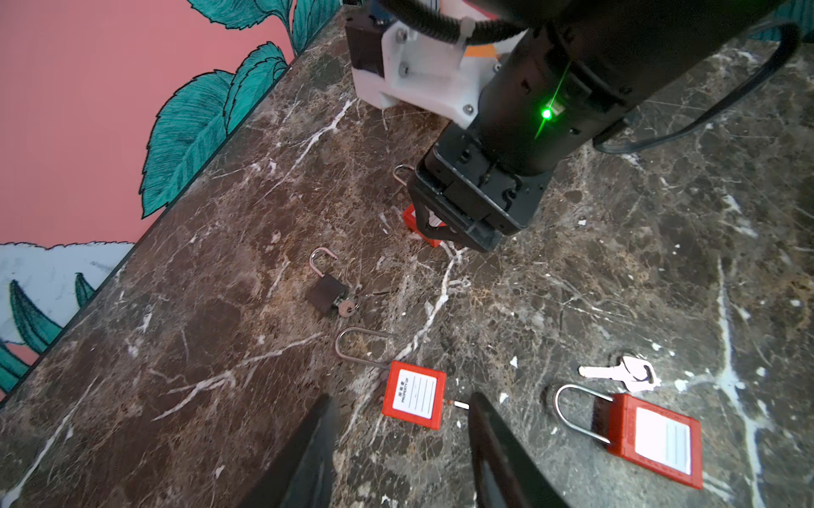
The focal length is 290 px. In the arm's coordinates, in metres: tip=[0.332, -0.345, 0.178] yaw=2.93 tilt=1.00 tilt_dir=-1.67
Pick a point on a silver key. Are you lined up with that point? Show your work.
Silver key: at (634, 371)
Where the gripper would land if lowered straight down: (427, 416)
Gap right in the picture ≈ 0.163 m
Gap up in the picture ≈ 0.027 m
Picture right, in the arm's axes = (cos(yaw), sin(yaw)) = (cos(2.93), sin(2.93)) = (-0.978, 0.210)
Picture up, in the arm's axes = (-sin(yaw), cos(yaw)) = (-0.210, -0.978)
Move = gap right * picture right + gap up * picture up = 0.163 * (-0.978, 0.210) + 0.027 * (-0.210, -0.978) = (-0.165, 0.008) m
New position = tip + move = (0.332, -0.345) + (-0.165, 0.008) = (0.167, -0.337) m
Distance to move = sqrt((-0.165)^2 + 0.008^2) = 0.165 m
Lined up (within 0.02 m)? 0.165 >= 0.02, so no
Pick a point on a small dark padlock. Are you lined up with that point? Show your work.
Small dark padlock: at (326, 295)
Where the gripper would land if lowered straight down: (427, 416)
Gap right in the picture ≈ -0.094 m
Gap up in the picture ≈ 0.099 m
Picture right, in the arm's axes = (cos(yaw), sin(yaw)) = (cos(2.93), sin(2.93)) = (-0.978, 0.210)
Picture up, in the arm's axes = (-sin(yaw), cos(yaw)) = (-0.210, -0.978)
Move = gap right * picture right + gap up * picture up = -0.094 * (-0.978, 0.210) + 0.099 * (-0.210, -0.978) = (0.071, -0.117) m
New position = tip + move = (0.332, -0.345) + (0.071, -0.117) = (0.403, -0.462) m
Distance to move = sqrt(0.071^2 + (-0.117)^2) = 0.137 m
Lined up (within 0.02 m)? 0.137 >= 0.02, so no
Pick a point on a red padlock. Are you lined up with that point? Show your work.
Red padlock: at (654, 436)
Where the gripper would land if lowered straight down: (427, 416)
Gap right in the picture ≈ 0.151 m
Gap up in the picture ≈ -0.014 m
Picture right, in the arm's axes = (cos(yaw), sin(yaw)) = (cos(2.93), sin(2.93)) = (-0.978, 0.210)
Picture up, in the arm's axes = (-sin(yaw), cos(yaw)) = (-0.210, -0.978)
Move = gap right * picture right + gap up * picture up = 0.151 * (-0.978, 0.210) + (-0.014) * (-0.210, -0.978) = (-0.145, 0.045) m
New position = tip + move = (0.332, -0.345) + (-0.145, 0.045) = (0.187, -0.300) m
Distance to move = sqrt((-0.145)^2 + 0.045^2) = 0.152 m
Lined up (within 0.02 m)? 0.152 >= 0.02, so no
